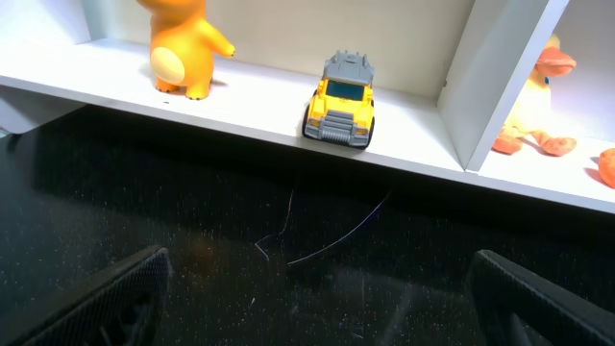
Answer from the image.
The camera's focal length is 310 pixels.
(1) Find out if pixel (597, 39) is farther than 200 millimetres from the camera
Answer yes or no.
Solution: yes
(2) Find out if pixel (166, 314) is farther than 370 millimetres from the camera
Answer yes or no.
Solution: no
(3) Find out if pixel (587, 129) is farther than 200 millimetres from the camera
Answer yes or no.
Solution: yes
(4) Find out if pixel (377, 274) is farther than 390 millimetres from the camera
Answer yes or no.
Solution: no
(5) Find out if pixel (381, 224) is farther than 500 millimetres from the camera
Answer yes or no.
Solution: no
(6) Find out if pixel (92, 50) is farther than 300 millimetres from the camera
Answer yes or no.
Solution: yes
